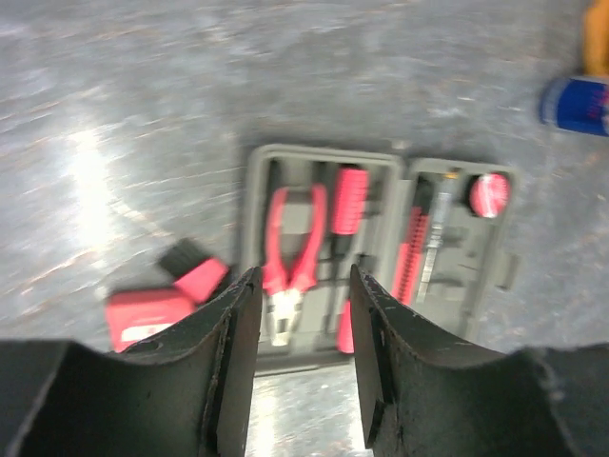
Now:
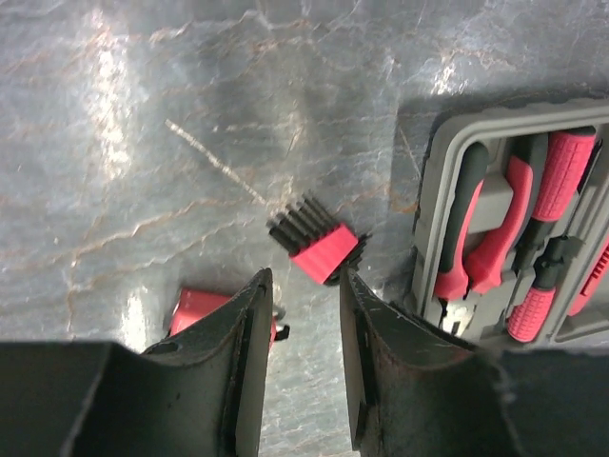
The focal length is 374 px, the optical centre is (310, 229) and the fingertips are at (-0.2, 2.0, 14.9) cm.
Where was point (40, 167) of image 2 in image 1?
[7, 221]
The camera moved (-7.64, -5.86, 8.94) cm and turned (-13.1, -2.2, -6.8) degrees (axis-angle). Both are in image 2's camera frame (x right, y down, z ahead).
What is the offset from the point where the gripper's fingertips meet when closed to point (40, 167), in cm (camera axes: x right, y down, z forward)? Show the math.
In image 1: (7, 221)
Lens distortion: small
With the camera's turn undone = (7, 221) rotated by (13.1, 2.2, 6.8) degrees = (26, 99)
Shift in y = 99 − 167 = -68 px
Pixels from centre = 99 − 229 = -130 px
Depth = (focal length × move down − pixels from centre × move ahead) ÷ shift = (374 × (-5.86) − (-130) × 8.94) ÷ (-68) = (-2191.64 − (-1162.2)) ÷ (-68) = -1029.44 ÷ (-68) = 15.1 cm
Right of the camera = (x − centre x) × depth ÷ focal length = (40 − 310) × 15.1 ÷ 374 = -10.9 cm
Down from the camera = (y − centre y) × depth ÷ focal length = (167 − 229) × 15.1 ÷ 374 = -2.5 cm
From the fingertips = (right, down, depth) − fingertips = (-10.9, -2.5, 15.1) − (-0.2, 2.0, 14.9) = (-10.7, -4.5, 0.2) cm
If I closed now, would that point be between the fingertips? no
